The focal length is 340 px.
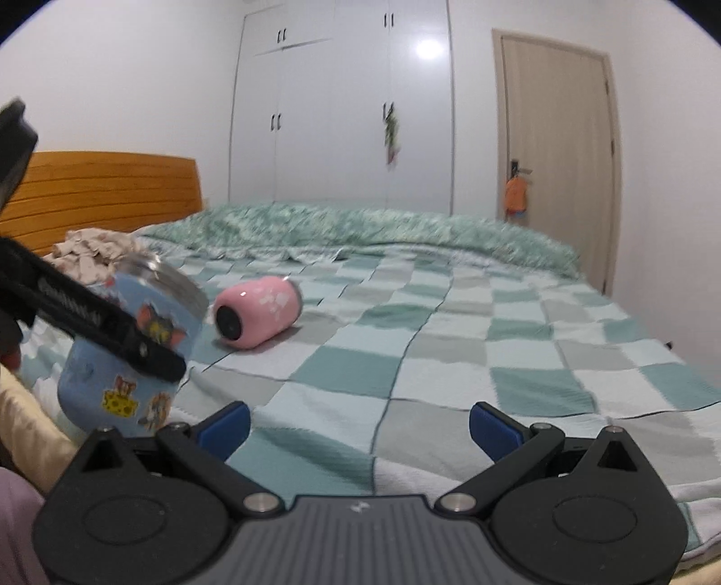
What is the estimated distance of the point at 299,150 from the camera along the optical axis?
215.6 centimetres

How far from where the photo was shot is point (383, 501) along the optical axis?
57 millimetres

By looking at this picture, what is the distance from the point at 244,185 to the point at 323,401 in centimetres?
253.1

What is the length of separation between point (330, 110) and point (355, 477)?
2.443 m

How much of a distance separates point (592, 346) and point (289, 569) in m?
0.470

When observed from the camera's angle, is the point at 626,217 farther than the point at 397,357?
Yes

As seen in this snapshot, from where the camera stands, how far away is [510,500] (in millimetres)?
55

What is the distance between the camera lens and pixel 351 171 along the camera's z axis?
6.952 ft

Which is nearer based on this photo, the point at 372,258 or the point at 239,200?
the point at 372,258

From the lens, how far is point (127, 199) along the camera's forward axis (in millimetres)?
1391

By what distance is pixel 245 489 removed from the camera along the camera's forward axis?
2.39 inches

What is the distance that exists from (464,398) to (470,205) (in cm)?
200.0

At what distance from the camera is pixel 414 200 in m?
2.080

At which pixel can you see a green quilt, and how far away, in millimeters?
(361, 225), 1090 millimeters

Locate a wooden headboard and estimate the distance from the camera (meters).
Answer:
(104, 189), 1.220 meters

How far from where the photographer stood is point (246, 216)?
128.3 cm

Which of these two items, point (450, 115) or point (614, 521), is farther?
point (450, 115)

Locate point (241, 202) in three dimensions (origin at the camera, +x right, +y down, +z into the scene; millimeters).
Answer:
(-973, -967, 2392)

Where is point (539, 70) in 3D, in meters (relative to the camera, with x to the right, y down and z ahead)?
(1.191, -1.743, 1.559)
